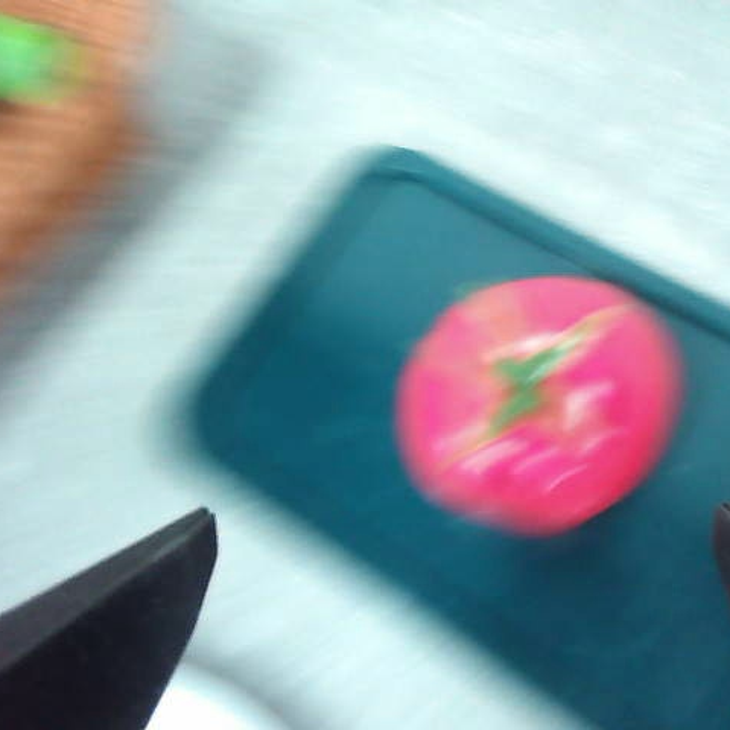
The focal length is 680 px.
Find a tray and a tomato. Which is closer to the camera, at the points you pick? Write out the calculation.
Tray: at (607, 612), depth: about 22.7 cm
Tomato: at (539, 396), depth: about 18.8 cm
Depths: 18.8 < 22.7
Closer: tomato
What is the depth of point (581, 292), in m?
0.20
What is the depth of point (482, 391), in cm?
19.1
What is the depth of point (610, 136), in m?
0.29
